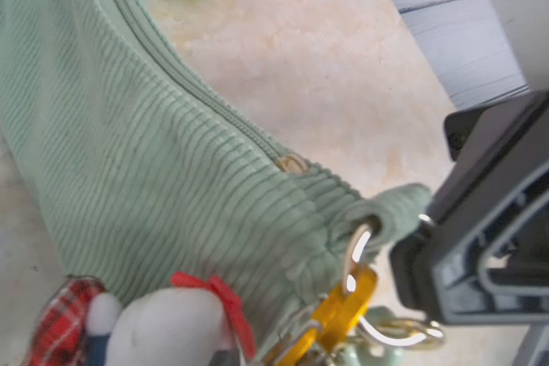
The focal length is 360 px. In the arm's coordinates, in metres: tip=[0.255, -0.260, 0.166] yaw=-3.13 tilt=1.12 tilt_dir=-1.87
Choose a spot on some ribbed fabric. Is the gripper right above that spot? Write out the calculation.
Ribbed fabric: at (157, 183)
Where the gripper would land: (257, 360)
Offset right in the picture ≈ -0.026 m
Offset up in the picture ≈ 0.053 m
Picture right, in the arm's axes = (cos(yaw), sin(yaw)) = (cos(-3.13), sin(-3.13)) = (-1.000, -0.012)
Picture up, in the arm's axes = (-sin(yaw), cos(yaw)) = (0.012, -1.000)
Move = offset right × picture right + offset up × picture up = -0.026 × (-1.000, -0.012) + 0.053 × (0.012, -1.000) = (0.027, -0.053) m
Goal = tip + move = (0.255, -0.260) + (0.027, -0.053) = (0.282, -0.313) m
Distance to move = √(0.027² + (-0.053)²) = 0.059 m
Lined up (within 0.02 m)? 0.059 ≥ 0.02, so no
